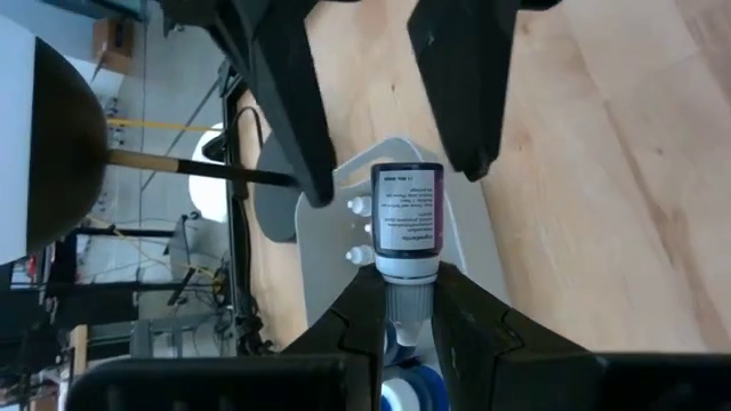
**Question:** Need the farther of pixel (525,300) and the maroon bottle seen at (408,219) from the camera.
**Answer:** pixel (525,300)

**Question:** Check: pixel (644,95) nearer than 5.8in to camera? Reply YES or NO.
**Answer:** NO

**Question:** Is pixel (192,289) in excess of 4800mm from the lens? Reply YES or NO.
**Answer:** NO

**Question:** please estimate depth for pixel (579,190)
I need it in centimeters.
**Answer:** 22.8cm

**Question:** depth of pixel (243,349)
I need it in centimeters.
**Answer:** 46.7cm

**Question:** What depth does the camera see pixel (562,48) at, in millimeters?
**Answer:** 243mm

